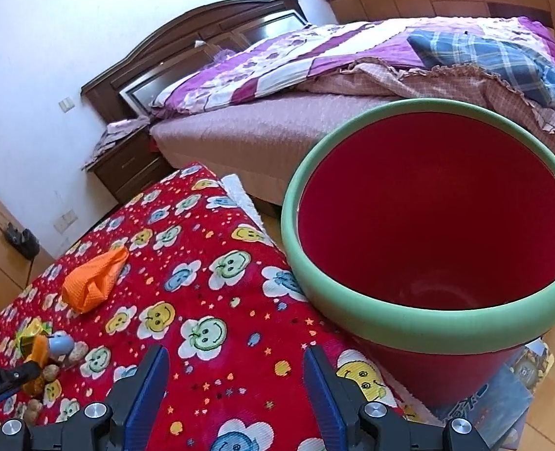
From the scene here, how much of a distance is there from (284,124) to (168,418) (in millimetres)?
768

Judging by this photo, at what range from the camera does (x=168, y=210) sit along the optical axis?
372 mm

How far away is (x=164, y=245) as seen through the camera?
308 mm

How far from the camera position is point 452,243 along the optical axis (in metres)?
0.32

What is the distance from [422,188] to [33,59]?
7.538 ft

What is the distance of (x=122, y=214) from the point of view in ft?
1.49

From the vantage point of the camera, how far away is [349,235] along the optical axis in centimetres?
30.4

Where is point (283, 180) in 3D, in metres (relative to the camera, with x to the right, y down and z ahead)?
(0.019, -0.135, 0.906)

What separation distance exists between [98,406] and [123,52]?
7.636 feet

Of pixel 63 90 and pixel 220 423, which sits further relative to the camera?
pixel 63 90

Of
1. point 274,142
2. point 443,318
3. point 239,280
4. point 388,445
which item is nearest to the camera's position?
point 388,445

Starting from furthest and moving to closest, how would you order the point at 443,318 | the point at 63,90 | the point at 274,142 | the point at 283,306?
the point at 63,90
the point at 274,142
the point at 283,306
the point at 443,318

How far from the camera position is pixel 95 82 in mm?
1621

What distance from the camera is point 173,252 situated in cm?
28.9

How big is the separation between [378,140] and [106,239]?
0.39 metres

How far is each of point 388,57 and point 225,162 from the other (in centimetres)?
72.6

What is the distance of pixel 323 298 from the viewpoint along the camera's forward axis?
16.0 centimetres

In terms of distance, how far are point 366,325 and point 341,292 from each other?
0.072 ft

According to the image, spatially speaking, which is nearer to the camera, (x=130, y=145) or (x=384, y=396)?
(x=384, y=396)

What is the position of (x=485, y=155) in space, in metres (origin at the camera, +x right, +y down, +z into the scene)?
(0.202, -0.075, 0.238)

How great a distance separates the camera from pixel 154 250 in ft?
1.02

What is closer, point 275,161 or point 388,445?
point 388,445

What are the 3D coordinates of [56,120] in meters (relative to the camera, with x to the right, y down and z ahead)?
(-1.420, -0.778, 1.545)
